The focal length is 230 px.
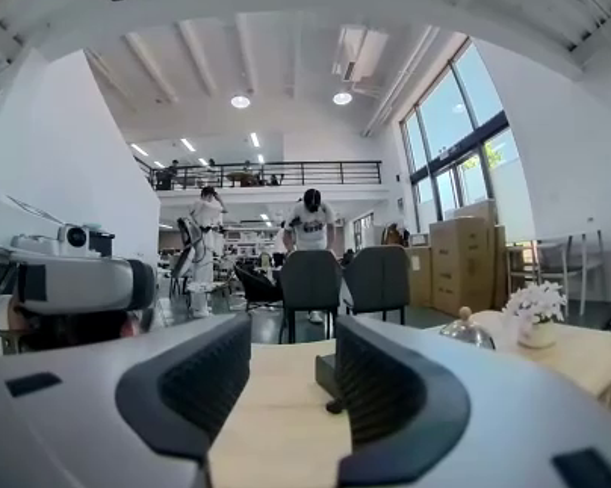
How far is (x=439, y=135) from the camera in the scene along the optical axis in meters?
4.266

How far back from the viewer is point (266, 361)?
2.494 feet

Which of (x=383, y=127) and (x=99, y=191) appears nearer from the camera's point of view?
(x=99, y=191)

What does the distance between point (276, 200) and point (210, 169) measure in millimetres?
2132

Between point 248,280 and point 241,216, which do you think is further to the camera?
point 241,216

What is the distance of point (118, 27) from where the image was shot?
2.761 ft

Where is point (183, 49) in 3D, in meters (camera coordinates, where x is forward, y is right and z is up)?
(3.361, -2.596, 4.098)

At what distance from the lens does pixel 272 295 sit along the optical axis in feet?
6.474

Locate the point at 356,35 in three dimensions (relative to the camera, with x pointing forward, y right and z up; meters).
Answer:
(3.329, 1.105, 4.043)

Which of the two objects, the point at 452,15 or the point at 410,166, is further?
the point at 410,166

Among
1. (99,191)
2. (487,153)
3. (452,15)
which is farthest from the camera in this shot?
(487,153)

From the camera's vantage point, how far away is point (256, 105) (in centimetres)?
539.1

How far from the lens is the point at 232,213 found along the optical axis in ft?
20.375

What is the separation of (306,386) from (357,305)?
3.038ft

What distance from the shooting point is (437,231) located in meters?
2.563

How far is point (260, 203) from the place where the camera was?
606.7cm

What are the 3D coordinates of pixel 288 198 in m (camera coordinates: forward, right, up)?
(6.041, -0.464, 1.216)

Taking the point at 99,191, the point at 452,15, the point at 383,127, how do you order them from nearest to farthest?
the point at 452,15
the point at 99,191
the point at 383,127

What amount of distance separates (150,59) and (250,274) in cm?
522.0

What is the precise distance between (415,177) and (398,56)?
9.580 feet

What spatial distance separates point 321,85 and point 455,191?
4.116m

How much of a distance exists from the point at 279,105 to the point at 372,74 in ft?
8.636

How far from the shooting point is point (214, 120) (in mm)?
5246
